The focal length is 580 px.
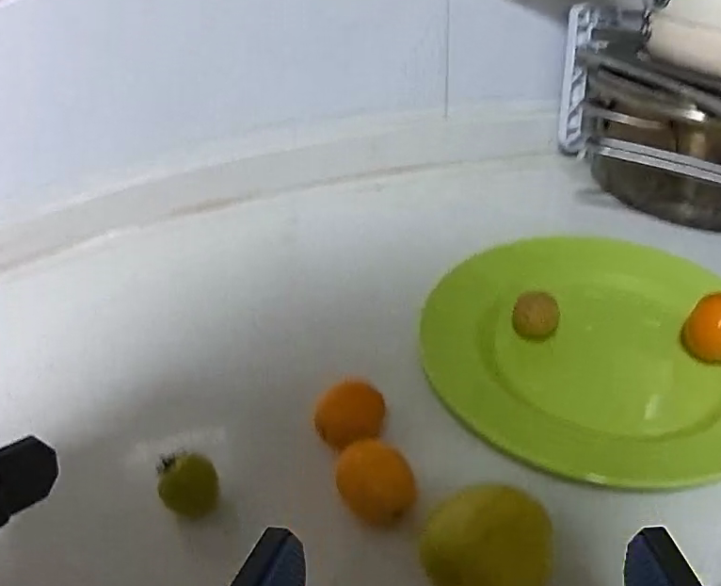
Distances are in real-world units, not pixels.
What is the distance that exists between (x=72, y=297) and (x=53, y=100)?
0.18 m

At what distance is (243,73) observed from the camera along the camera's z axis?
492 millimetres

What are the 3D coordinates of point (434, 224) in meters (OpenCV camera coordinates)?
(0.058, -0.055, 0.464)

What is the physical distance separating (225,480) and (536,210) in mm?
342

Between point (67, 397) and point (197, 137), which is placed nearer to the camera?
point (67, 397)

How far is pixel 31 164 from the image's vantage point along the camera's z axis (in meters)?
0.48

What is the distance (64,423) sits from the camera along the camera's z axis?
308mm

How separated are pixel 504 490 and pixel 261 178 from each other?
40.9cm

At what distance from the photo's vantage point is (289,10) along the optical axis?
0.47 metres

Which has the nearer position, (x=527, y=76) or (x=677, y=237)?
(x=677, y=237)

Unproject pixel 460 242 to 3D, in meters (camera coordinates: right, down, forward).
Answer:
(0.075, -0.039, 0.436)

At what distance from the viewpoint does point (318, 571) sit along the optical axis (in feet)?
0.71

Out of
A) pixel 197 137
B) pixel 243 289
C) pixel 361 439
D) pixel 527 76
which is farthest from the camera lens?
pixel 527 76

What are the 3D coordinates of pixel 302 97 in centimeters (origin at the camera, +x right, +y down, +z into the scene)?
(-5.8, -18.1, 51.8)

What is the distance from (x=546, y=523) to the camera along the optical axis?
0.18 m

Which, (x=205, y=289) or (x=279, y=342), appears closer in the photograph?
(x=279, y=342)

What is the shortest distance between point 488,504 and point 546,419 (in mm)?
90

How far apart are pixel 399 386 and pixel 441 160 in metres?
0.32

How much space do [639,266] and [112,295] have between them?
38.5cm

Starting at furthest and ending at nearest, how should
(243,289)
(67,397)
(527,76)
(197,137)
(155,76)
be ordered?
(527,76)
(197,137)
(155,76)
(243,289)
(67,397)

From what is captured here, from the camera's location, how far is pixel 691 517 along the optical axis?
21.3 cm

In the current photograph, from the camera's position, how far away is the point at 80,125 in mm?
473

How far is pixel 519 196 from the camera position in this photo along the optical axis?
0.50m
